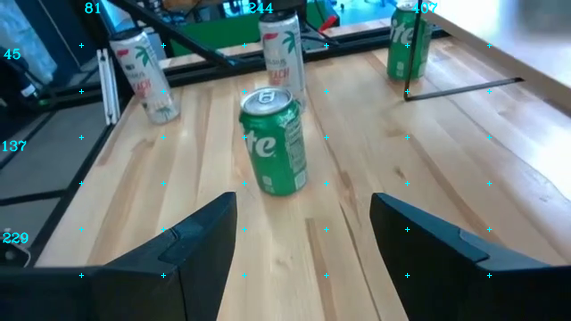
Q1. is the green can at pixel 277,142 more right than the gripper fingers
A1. No

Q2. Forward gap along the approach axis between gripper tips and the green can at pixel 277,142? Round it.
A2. About 19 cm

